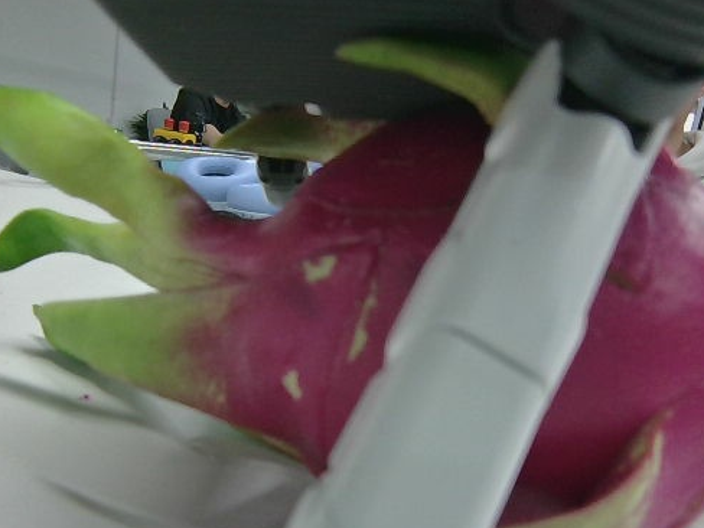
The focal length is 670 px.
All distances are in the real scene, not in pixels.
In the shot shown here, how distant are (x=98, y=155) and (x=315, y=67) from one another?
5.5 cm

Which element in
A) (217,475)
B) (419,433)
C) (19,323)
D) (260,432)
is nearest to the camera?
(419,433)

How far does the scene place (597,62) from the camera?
0.070 m

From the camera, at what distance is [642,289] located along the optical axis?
0.318ft

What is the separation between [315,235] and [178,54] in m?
0.031

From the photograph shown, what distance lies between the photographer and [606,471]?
0.101 meters

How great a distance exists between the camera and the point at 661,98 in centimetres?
7.0

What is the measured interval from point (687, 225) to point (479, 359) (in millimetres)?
51

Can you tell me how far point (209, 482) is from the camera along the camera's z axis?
15.6cm

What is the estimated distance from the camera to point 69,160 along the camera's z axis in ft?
0.410

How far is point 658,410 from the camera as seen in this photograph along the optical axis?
3.91 inches

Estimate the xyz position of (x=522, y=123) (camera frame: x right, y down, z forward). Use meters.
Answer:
(0.019, -0.016, 0.076)

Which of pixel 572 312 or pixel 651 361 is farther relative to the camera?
pixel 651 361

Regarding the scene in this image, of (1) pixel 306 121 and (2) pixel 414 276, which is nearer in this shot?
(2) pixel 414 276

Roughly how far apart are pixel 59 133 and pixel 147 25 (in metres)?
0.049

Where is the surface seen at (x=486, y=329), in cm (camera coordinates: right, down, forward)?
(1.4, 0.7, 7.1)

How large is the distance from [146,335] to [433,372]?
0.228 feet

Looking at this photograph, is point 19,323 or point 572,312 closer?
point 572,312

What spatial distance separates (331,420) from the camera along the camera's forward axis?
0.340 feet

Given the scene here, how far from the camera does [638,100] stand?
7.0cm

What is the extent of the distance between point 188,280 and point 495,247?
0.066 m

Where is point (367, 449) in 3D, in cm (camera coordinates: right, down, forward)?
(0.2, 2.0, 7.2)

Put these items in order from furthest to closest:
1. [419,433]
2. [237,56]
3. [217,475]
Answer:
[217,475] → [237,56] → [419,433]
